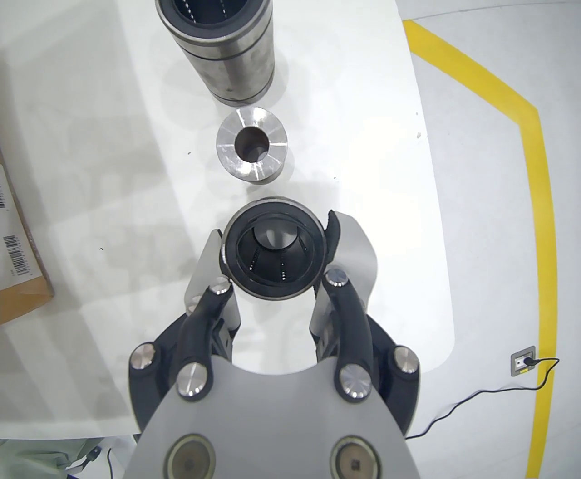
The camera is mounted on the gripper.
estimated depth of the taller steel bearing at (220, 50) - 9 centimetres
further back: pixel (248, 354) or pixel (487, 192) - pixel (487, 192)
camera range to pixel (300, 314) - 18 centimetres
depth to pixel (164, 47) - 15 centimetres
camera depth of pixel (113, 448) - 51 centimetres
